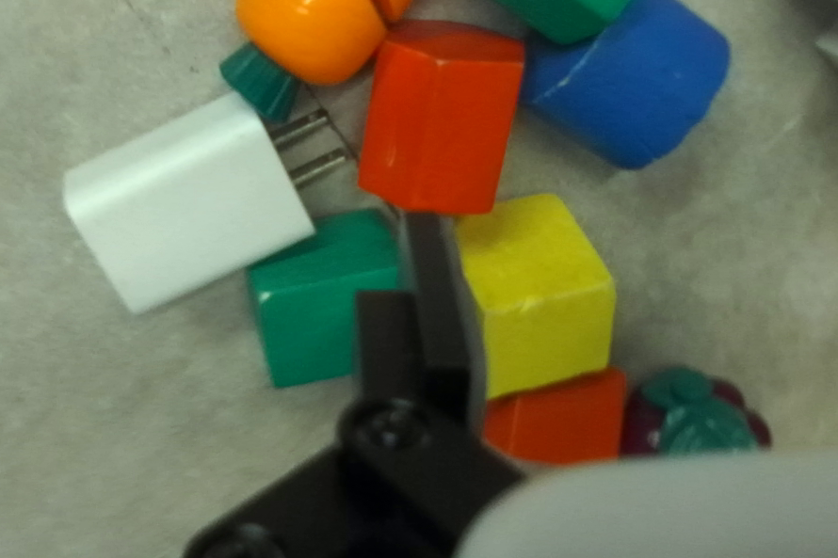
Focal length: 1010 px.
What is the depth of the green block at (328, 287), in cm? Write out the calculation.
Physical size ≈ 4.0 cm
Endpoints: (315, 231), (348, 375)
Apparent size = √((348 − 315)² + (375 − 231)²) = 148 px
Depth = focal length × physical size ÷ apparent size = 1010 × 4.0 ÷ 148 = 27.3 cm
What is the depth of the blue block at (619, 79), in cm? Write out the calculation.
Physical size ≈ 4.2 cm
Endpoints: (575, 138), (678, 2)
Apparent size = √((678 − 575)² + (138 − 2)²) = 171 px
Depth = focal length × physical size ÷ apparent size = 1010 × 4.2 ÷ 171 = 24.8 cm
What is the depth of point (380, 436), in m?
0.106
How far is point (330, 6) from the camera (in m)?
0.224
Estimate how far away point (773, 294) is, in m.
0.337
